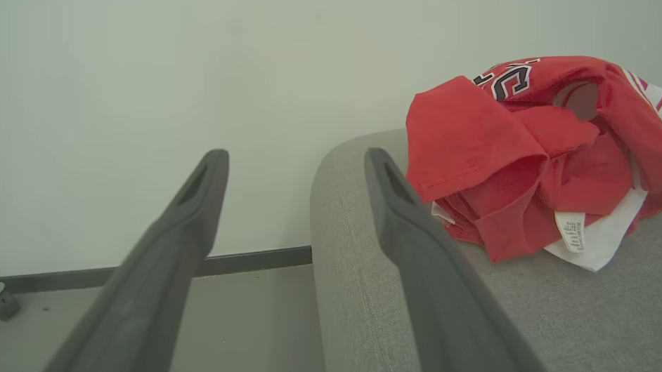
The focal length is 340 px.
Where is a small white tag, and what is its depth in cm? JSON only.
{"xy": [571, 224], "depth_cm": 25.5}
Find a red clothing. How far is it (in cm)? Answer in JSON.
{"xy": [478, 151], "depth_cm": 27.1}
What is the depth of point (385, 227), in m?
0.088
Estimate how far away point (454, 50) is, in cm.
58.8
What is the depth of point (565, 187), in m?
0.258
